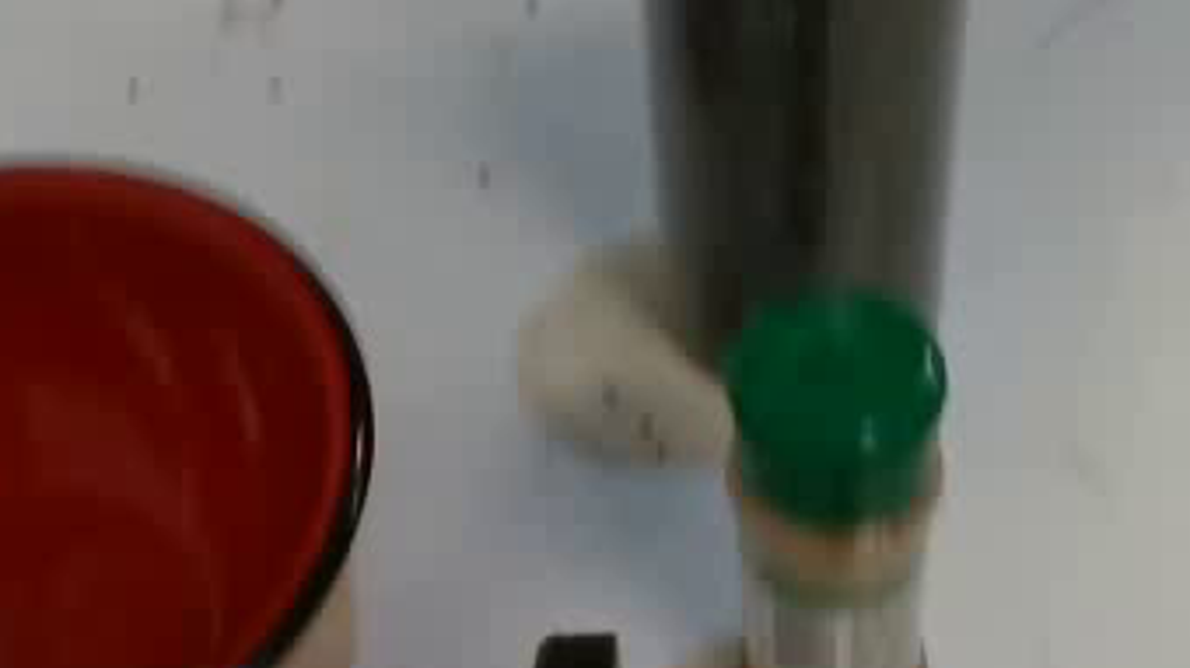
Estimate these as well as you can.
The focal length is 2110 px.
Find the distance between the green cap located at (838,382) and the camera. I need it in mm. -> 345 mm
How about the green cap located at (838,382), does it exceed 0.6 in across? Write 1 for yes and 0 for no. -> 1
